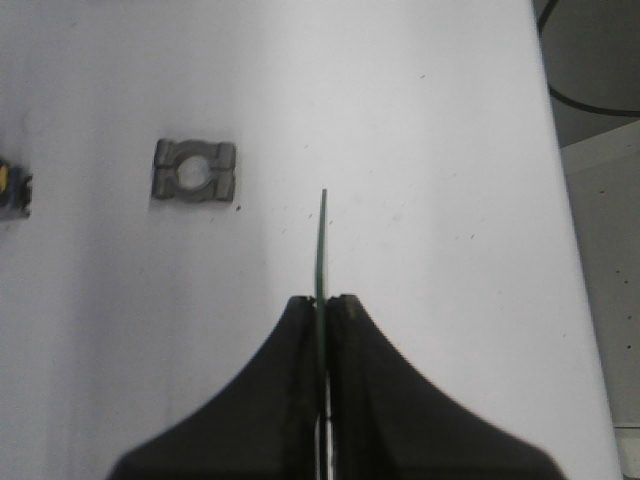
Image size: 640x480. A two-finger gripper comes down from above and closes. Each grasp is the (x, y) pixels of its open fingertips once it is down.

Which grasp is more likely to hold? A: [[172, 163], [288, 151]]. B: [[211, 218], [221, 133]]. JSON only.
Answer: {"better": "B", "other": "finger_hits_object"}

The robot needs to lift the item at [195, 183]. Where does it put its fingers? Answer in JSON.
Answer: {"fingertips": [[193, 219], [200, 130]]}

